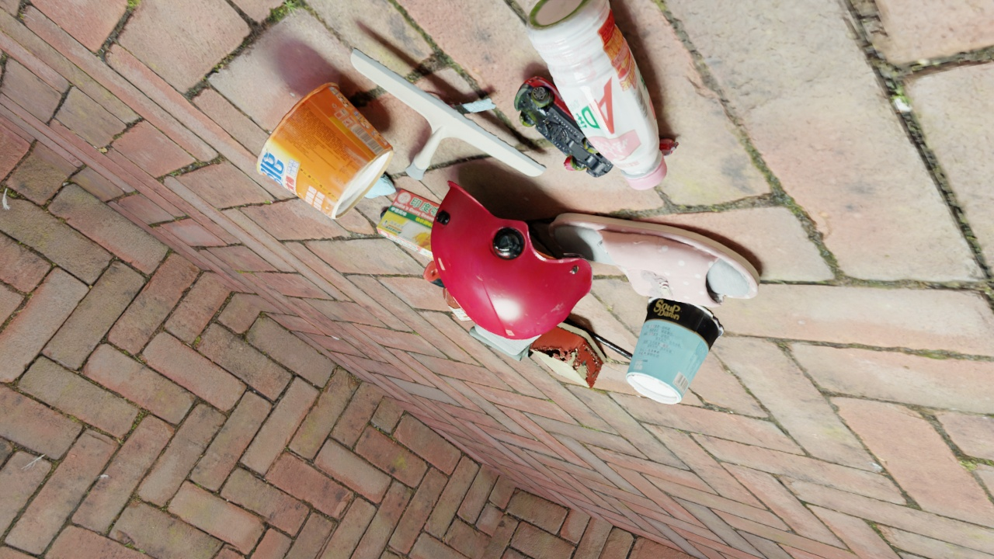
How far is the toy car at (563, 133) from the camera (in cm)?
70.3
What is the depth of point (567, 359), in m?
1.20
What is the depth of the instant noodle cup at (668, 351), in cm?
97.3
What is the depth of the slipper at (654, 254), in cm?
86.1
